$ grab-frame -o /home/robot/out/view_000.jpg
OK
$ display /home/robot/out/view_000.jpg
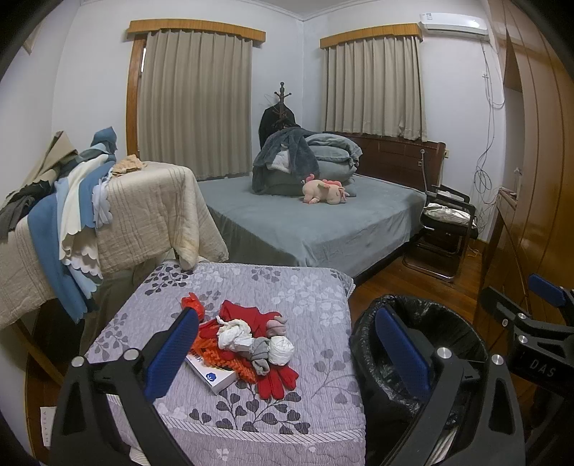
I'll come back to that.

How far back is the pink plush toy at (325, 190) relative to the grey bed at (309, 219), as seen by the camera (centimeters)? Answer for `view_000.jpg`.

about 27 centimetres

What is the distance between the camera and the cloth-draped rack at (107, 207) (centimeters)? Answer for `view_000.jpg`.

about 46 centimetres

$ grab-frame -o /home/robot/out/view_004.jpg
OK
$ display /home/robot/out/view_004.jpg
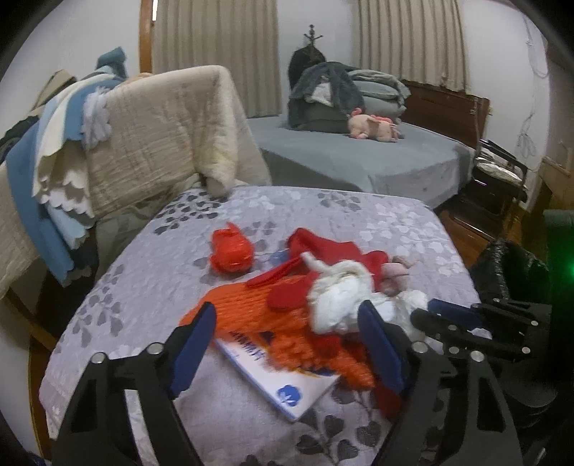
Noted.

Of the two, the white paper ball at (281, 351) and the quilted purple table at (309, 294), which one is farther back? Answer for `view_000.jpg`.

the quilted purple table

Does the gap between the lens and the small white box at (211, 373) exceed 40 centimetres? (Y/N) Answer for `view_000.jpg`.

N

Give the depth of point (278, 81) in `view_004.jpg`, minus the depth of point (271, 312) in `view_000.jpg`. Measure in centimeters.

169 centimetres

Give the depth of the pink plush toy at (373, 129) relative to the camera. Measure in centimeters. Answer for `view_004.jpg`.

about 104 centimetres

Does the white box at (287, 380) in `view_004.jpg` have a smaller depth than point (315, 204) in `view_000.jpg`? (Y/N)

Y

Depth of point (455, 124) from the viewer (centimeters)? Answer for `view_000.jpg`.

about 154 centimetres

